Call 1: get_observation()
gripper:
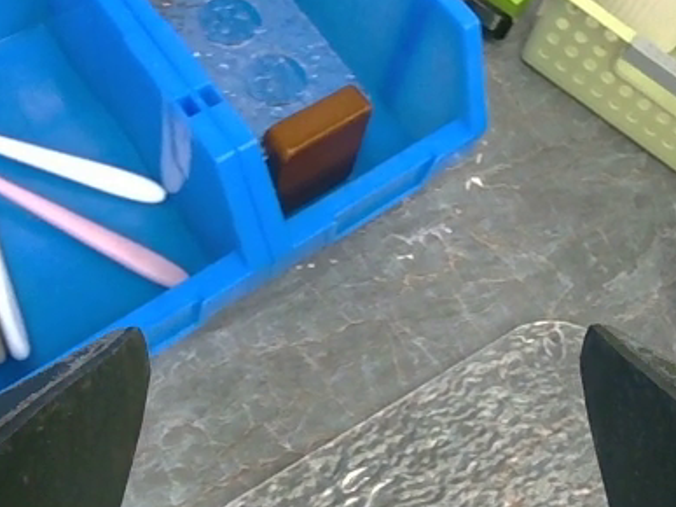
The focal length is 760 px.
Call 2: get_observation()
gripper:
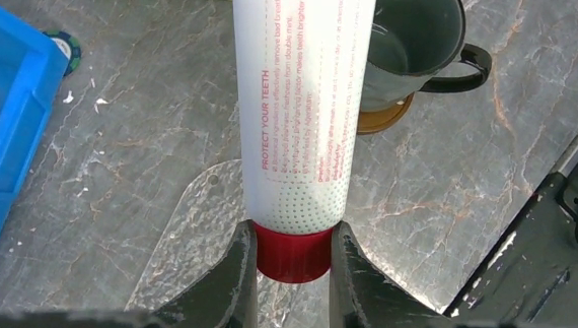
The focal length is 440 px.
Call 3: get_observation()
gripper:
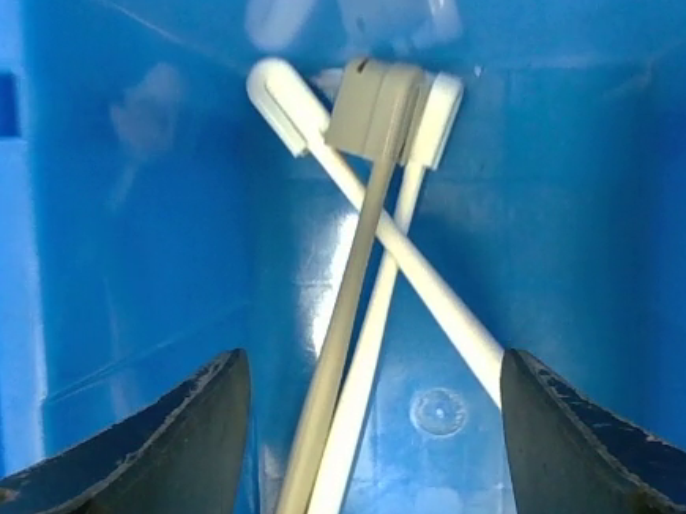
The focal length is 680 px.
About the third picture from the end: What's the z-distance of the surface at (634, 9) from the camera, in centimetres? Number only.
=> 49.9
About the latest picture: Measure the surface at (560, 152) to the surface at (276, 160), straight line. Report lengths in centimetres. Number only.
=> 8.9
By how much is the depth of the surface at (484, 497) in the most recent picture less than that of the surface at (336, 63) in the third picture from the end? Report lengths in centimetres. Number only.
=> 19.3
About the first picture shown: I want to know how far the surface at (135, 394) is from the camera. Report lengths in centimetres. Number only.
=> 14.2
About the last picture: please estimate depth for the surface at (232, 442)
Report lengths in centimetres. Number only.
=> 12.8
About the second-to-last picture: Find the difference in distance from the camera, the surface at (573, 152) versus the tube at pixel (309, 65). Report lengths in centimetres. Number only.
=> 31.1
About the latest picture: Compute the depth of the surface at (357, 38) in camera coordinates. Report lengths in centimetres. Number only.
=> 17.6
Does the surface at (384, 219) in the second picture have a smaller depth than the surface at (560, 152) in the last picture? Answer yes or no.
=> no
